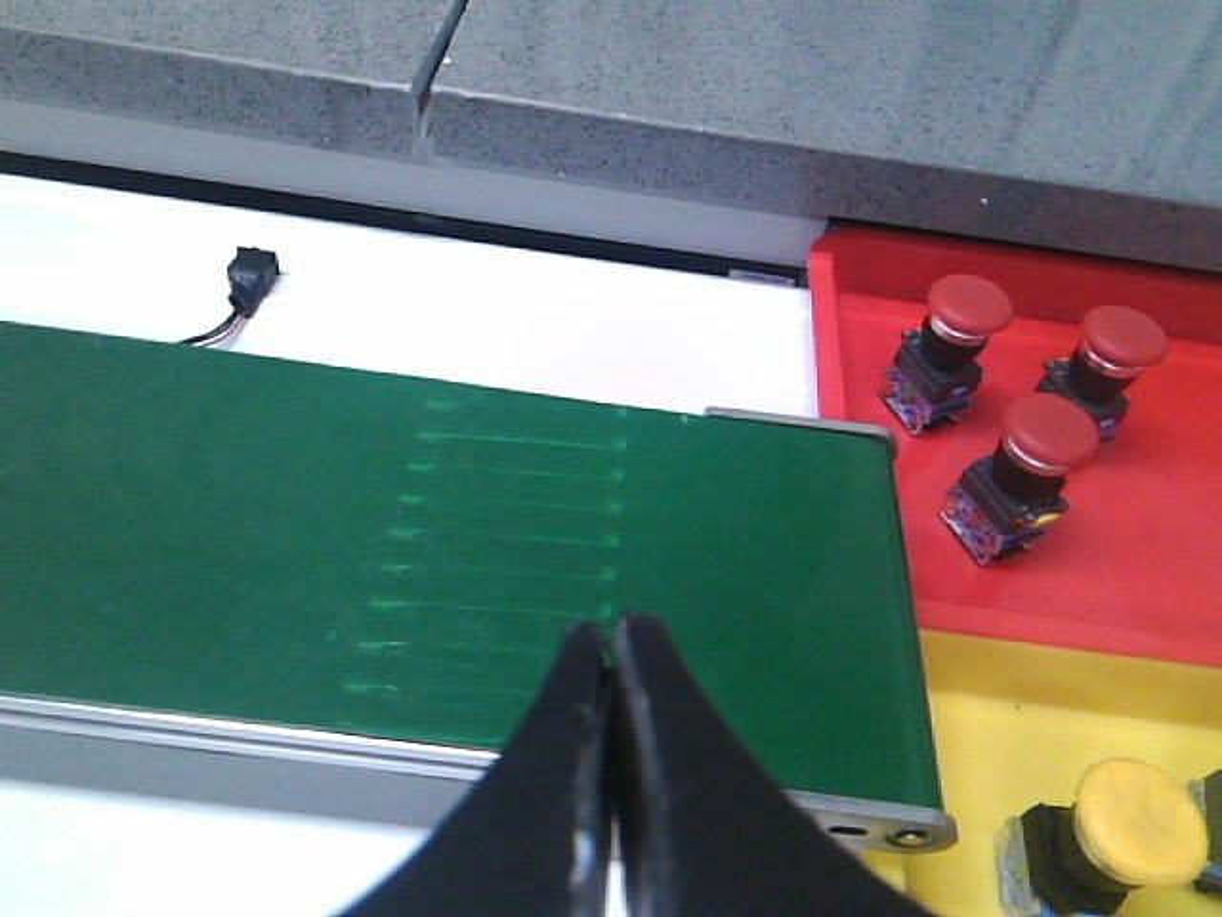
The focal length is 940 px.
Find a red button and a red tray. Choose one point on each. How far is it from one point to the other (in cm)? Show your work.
Red button: pixel (1121, 335), depth ~ 42.2 cm
Red tray: pixel (1121, 577), depth ~ 42.7 cm
Offset in the image plane ~ 10.9 cm
Depth offset = 42.7 - 42.2 = 0.5 cm
Straight-line distance = sqrt(offset in the image plane**2 + depth offset**2) = sqrt(10.9**2 + 0.5**2) = 10.9 cm
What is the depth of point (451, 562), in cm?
32.3
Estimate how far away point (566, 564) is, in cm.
32.7
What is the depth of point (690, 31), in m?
0.535
